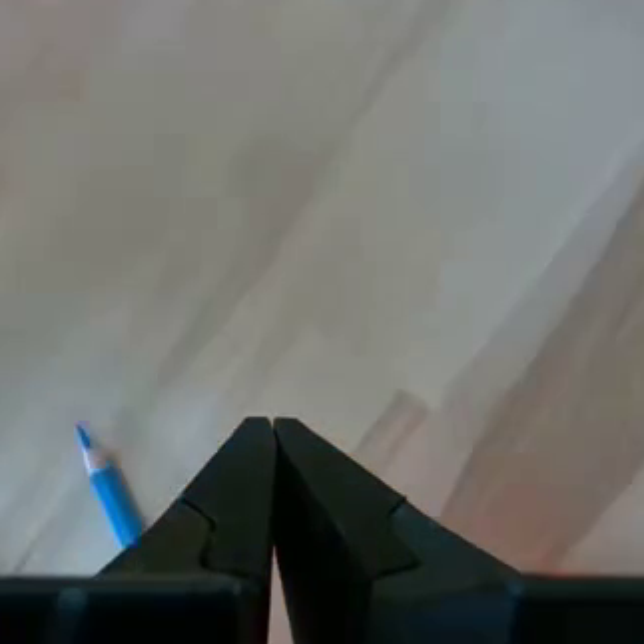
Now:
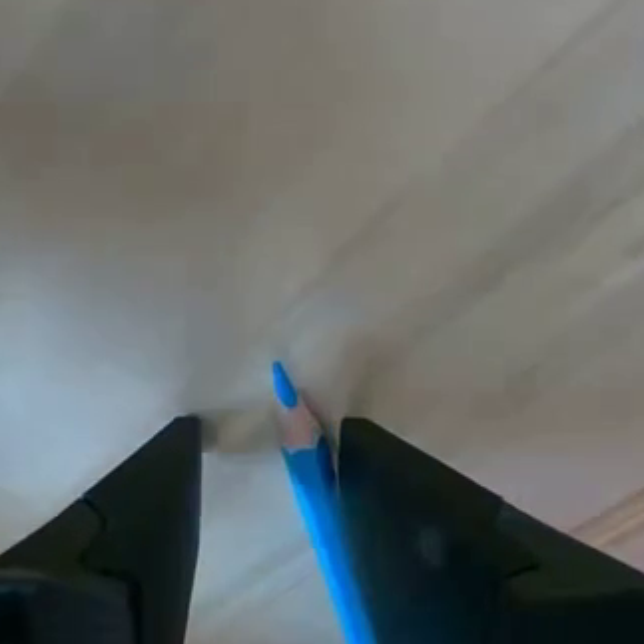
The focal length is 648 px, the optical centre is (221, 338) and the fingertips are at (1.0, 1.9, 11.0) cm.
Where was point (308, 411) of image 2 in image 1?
[99, 449]
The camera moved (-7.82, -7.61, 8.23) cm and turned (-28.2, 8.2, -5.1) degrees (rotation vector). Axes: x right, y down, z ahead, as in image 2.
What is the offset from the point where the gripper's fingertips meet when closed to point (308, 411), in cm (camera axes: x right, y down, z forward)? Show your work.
In image 1: (99, 449)
Lens distortion: small
With the camera's turn undone = (99, 449) rotated by (28.2, -8.2, 5.1) degrees = (-5, 102)
Disparity in x = -5 - 308 = -313 px
Pixels from centre = -5 - 221 = -226 px
Depth = (focal length * move right - pixels from centre * move ahead) / disparity = (648 * (-7.82) - (-226) * 8.23) / (-313) = (-5067.36 - (-1859.98)) / (-313) = -3207.38 / (-313) = 10.2 cm
Right of the camera = (x - centre x) * depth / focal length = (308 - 221) * 10.2 / 648 = 1.4 cm
Down from the camera = (y - centre y) * depth / focal length = (411 - 338) * 10.2 / 648 = 1.1 cm
Offset = (right, down, depth) - fingertips = (1.4, 1.1, 10.2) - (1.0, 1.9, 11.0) = (0.4, -0.8, -0.8) cm
Would closing now pinch that exact spot? yes
